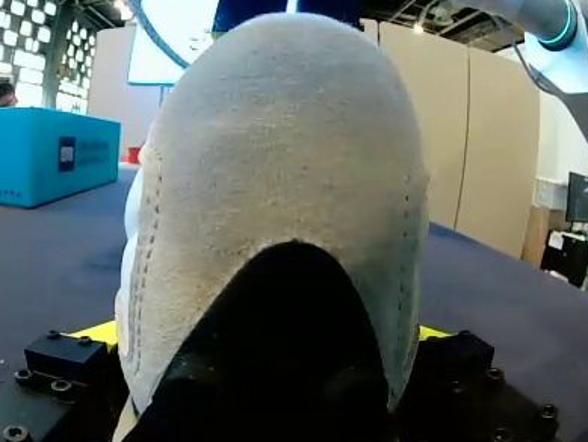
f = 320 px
**camera to the point at (284, 46) distance pls
Options: 6.4 cm | 2.9 cm | 30.7 cm | 14.0 cm**
6.4 cm

**How far back from the lens is the point at (502, 324)?
Options: 12.7 cm | 18.3 cm | 8.8 cm | 26.3 cm**
18.3 cm

**does the point at (517, 188) sit closer to the lens than the point at (402, 264) does
Options: Yes | No**
No

**If I'm looking through this camera, how far away is the point at (83, 365)?
Options: 3.5 cm | 6.4 cm**
6.4 cm

